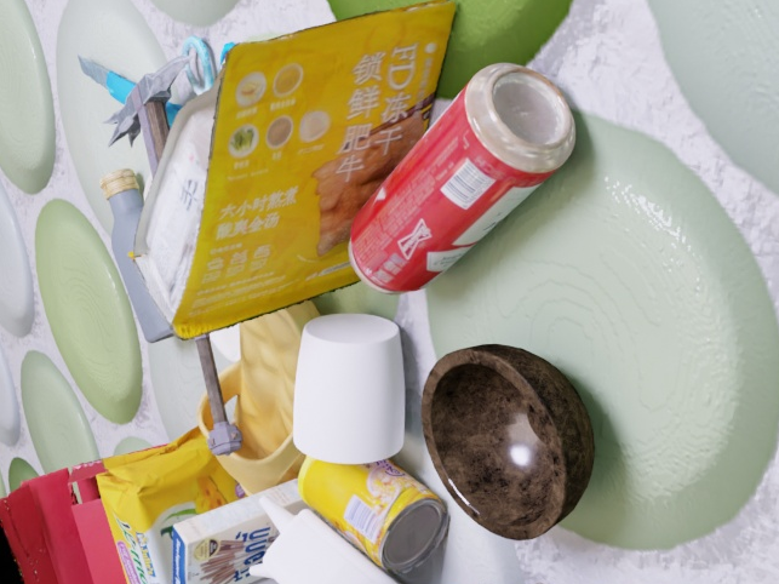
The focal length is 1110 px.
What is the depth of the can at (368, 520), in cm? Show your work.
Edges: (305, 460), (426, 560)
Actual span ~ 11.9 cm
Span in pixels = sqrt((426 - 305)**2 + (560 - 460)**2) = 157 px
Depth = focal length * actual span / span in pixels = 1110 * 11.9 / 157 = 84.1 cm
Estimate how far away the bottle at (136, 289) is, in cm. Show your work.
Edges: (117, 170), (154, 342)
Actual span ~ 16.8 cm
Span in pixels = sqrt((154 - 117)**2 + (342 - 170)**2) = 176 px
Depth = focal length * actual span / span in pixels = 1110 * 16.8 / 176 = 106.0 cm
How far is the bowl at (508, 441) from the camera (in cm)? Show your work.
Edges: (510, 346), (510, 540)
Actual span ~ 11.8 cm
Span in pixels = 540 - 346 = 194 px
Depth = focal length * actual span / span in pixels = 1110 * 11.8 / 194 = 67.5 cm
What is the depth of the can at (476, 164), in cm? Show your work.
Edges: (555, 84), (360, 280)
Actual span ~ 16.2 cm
Span in pixels = sqrt((555 - 360)**2 + (280 - 84)**2) = 276 px
Depth = focal length * actual span / span in pixels = 1110 * 16.2 / 276 = 65.2 cm
